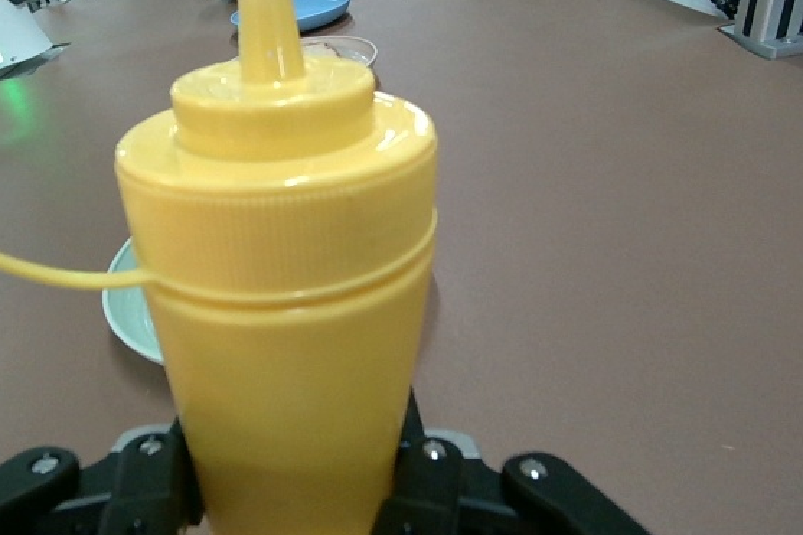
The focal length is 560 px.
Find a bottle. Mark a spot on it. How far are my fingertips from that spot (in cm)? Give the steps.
Where the fingertips would meet: pixel (310, 404), depth ≈ 16.4 cm
Bottle: pixel (277, 192), depth ≈ 7.9 cm
Forward = object depth - fingertip depth = 7.9 - 16.4 = -8.5 cm
Right of the fingertips ≈ 0.1 cm
Down from the fingertips ≈ -6.1 cm
Distance = √(forward² + right² + down²) = √((-8.5)² + 0.1² + (-6.1)²) = 10.5 cm
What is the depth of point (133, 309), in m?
0.324
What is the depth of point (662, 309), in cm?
28.0
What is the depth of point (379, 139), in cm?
8.9
